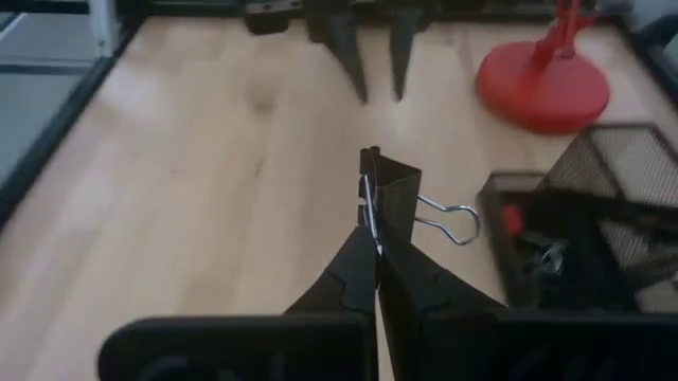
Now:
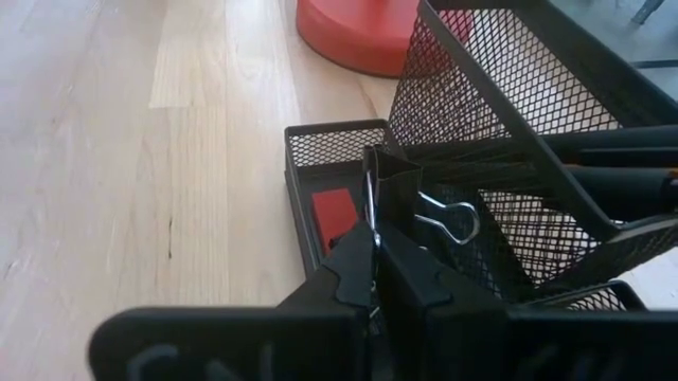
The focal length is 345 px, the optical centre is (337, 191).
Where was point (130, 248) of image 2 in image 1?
hidden
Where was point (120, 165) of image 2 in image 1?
hidden
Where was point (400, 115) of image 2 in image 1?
[554, 170]
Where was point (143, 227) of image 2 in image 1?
hidden
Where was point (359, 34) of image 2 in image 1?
[524, 102]
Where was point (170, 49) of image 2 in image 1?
[396, 99]
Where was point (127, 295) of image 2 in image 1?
hidden
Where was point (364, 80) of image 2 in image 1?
[522, 132]
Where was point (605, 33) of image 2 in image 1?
out of view
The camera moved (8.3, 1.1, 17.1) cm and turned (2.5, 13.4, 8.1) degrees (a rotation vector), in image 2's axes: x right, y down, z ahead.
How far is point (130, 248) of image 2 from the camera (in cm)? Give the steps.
Match in image 1: hidden, so can't triangulate
Depth: about 15.9 cm
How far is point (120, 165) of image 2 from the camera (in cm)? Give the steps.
Match in image 1: hidden, so can't triangulate
Depth: about 18.6 cm
